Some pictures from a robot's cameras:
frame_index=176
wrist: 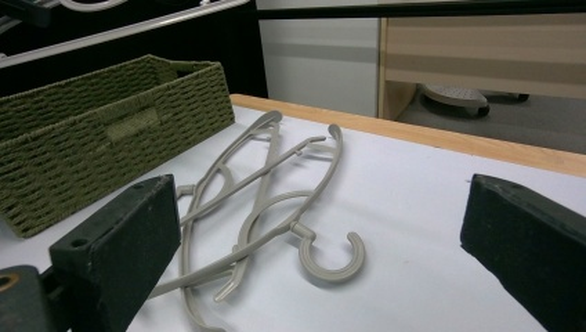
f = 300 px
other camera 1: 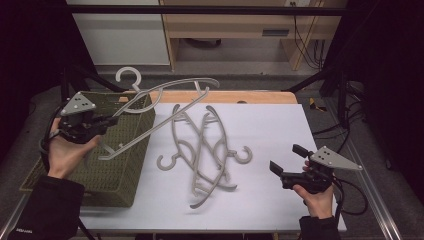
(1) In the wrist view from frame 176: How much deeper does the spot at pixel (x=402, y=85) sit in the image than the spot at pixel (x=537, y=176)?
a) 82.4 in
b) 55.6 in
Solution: b) 55.6 in
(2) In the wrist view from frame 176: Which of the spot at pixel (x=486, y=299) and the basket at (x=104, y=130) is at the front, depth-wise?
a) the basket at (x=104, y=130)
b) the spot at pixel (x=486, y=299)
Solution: b) the spot at pixel (x=486, y=299)
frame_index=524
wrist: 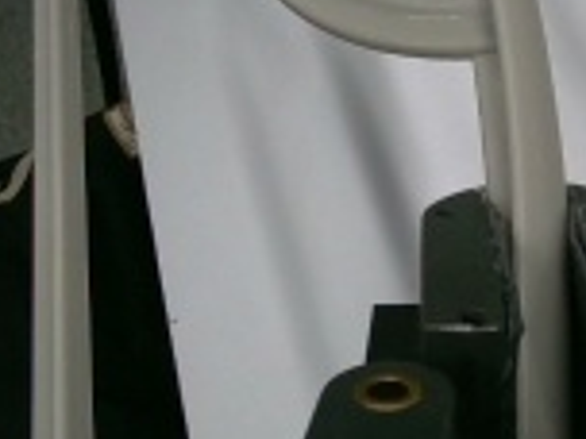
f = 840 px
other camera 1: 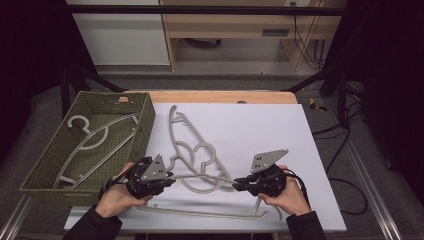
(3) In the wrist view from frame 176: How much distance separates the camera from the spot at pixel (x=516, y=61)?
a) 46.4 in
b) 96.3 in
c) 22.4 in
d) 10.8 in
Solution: a) 46.4 in
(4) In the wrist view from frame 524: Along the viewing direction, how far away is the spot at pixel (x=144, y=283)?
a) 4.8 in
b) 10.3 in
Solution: b) 10.3 in
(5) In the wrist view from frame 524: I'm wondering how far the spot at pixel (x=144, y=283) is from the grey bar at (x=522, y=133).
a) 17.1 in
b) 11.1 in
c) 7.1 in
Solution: c) 7.1 in
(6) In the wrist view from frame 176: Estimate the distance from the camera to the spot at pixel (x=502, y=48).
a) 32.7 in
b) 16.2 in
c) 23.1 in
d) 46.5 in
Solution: d) 46.5 in
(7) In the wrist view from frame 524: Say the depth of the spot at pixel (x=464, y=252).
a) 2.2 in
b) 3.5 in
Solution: b) 3.5 in
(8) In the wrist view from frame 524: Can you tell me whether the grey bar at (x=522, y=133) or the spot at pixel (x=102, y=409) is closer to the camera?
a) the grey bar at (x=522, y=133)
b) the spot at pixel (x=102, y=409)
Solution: a) the grey bar at (x=522, y=133)
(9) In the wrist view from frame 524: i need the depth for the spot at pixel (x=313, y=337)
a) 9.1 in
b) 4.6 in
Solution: a) 9.1 in
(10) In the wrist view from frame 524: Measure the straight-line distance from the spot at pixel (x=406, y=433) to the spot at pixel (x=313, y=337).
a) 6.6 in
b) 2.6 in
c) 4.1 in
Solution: a) 6.6 in
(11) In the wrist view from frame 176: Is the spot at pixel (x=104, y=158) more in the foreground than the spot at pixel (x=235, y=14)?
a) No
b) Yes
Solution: b) Yes
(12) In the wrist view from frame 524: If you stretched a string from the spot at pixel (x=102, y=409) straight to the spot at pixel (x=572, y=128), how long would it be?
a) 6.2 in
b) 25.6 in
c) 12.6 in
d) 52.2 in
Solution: a) 6.2 in
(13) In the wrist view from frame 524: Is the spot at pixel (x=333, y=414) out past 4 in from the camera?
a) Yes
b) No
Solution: b) No
